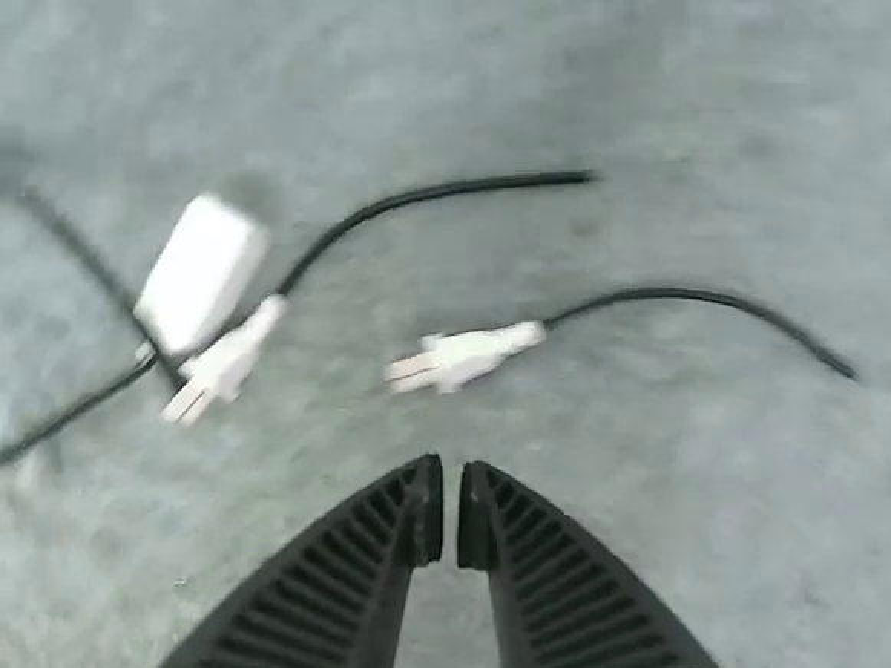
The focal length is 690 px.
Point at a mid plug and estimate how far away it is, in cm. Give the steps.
Pixel: (227, 365)
Opposite edges: (164, 418), (269, 333)
Span in the image = sqrt((269 - 164)**2 + (418 - 333)**2) = 135 px
Physical span ~ 5.0 cm
Distance from the camera = focal length * physical span / span in the image = 690 * 5.0 / 135 = 25.6 cm
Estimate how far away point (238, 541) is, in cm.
25.5
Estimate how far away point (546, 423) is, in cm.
25.4
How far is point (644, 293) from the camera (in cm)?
25.2
